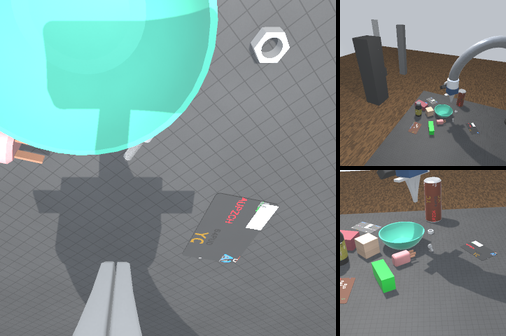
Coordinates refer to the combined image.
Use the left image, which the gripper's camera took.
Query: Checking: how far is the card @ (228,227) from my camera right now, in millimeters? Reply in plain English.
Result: From the lens, the card @ (228,227) is about 284 millimeters away.
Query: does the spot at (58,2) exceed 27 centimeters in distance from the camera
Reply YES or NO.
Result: NO
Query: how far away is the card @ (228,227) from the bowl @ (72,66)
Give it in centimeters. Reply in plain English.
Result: The direct distance between the bowl @ (72,66) and the card @ (228,227) works out to 18.3 centimeters.
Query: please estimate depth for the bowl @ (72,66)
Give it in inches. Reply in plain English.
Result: In camera coordinates, the bowl @ (72,66) has a depth of 7.1 inches.
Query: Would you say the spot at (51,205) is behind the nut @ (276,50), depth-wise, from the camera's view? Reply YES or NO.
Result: YES
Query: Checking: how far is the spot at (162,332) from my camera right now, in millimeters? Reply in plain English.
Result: In this image, the depth of the spot at (162,332) is roughly 420 millimeters.
